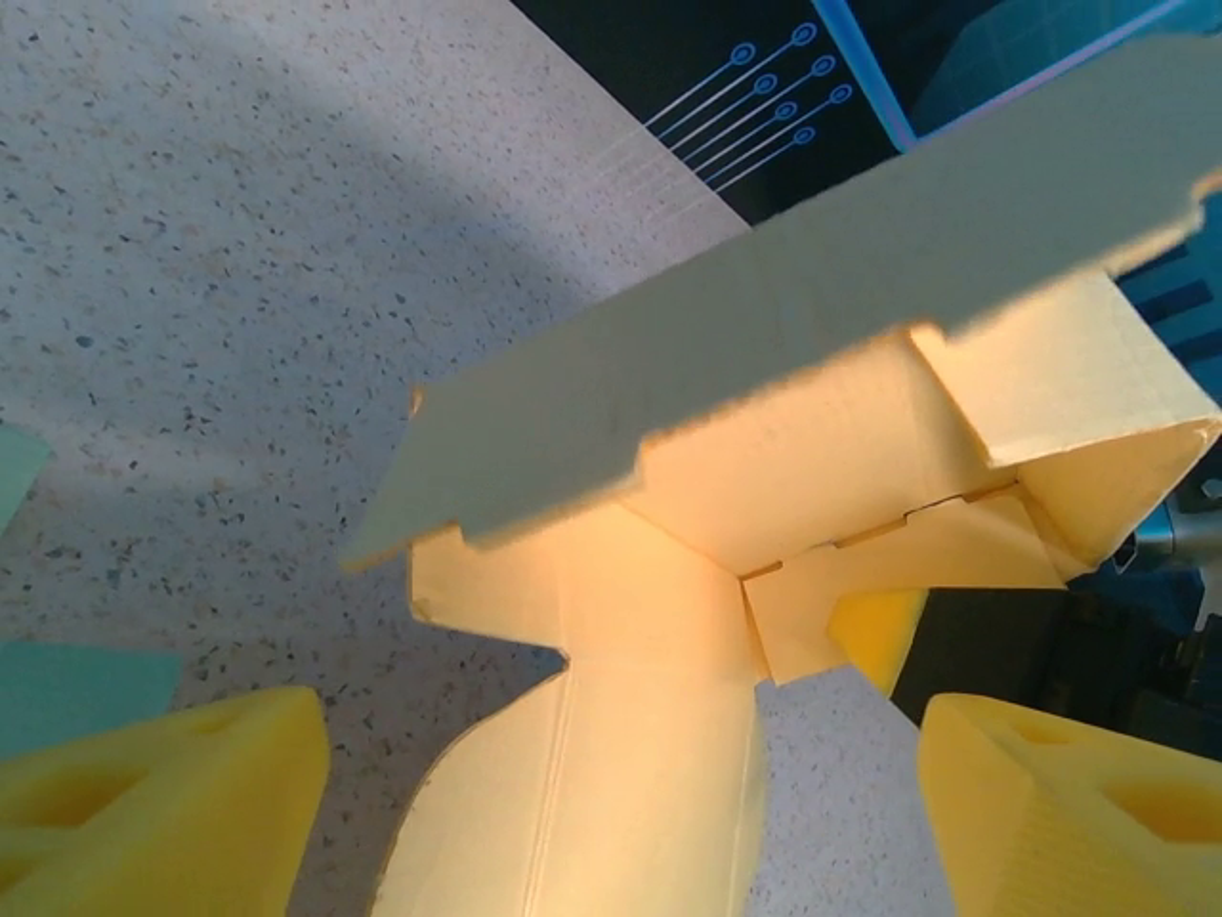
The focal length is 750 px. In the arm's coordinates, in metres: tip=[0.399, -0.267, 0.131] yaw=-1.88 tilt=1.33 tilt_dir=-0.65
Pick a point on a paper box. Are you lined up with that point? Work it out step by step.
Paper box: pixel (770, 486)
Spot straight below the gripper: (437, 775)
Offset right in the image: about 0.080 m
Offset up in the image: about 0.091 m
Image right, in the arm's axes = (cos(yaw), sin(yaw)) = (cos(-1.88), sin(-1.88)) = (-0.304, -0.953)
Image up, in the arm's axes = (-sin(yaw), cos(yaw)) = (0.953, -0.304)
Move = offset right * image right + offset up * image up = 0.080 * (-0.304, -0.953) + 0.091 * (0.953, -0.304) = (0.062, -0.104) m
Goal = tip + move = (0.399, -0.267) + (0.062, -0.104) = (0.461, -0.371) m
Length of the move = sqrt(0.062^2 + (-0.104)^2) = 0.121 m
Lined up (within 0.02 m)? 0.121 >= 0.02, so no
